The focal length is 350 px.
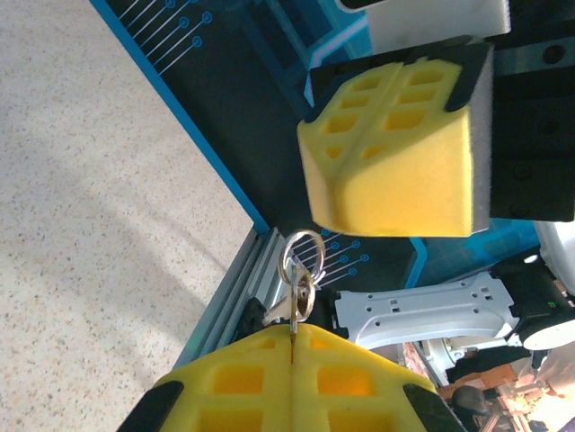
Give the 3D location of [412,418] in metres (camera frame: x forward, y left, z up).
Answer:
(0.053, -0.019, -0.031)

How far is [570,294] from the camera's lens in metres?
0.37

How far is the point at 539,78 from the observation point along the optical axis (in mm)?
122

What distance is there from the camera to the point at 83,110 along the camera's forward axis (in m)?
0.43

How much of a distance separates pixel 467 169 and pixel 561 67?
0.07 meters

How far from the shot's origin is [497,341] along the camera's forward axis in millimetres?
384

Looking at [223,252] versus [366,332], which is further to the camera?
[223,252]

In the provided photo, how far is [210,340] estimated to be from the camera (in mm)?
437

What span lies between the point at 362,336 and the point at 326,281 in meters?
0.38

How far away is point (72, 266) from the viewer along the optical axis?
32.8cm

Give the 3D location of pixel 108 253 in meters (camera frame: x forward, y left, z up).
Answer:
(0.369, 0.190, -0.040)

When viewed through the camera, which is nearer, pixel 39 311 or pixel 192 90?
pixel 39 311

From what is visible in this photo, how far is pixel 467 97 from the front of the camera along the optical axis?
0.09m

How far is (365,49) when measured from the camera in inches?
22.27

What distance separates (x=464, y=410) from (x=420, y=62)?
184.2cm

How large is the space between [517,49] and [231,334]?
17.34 inches

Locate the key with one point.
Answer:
[285,313]

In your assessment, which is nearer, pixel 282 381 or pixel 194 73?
pixel 282 381
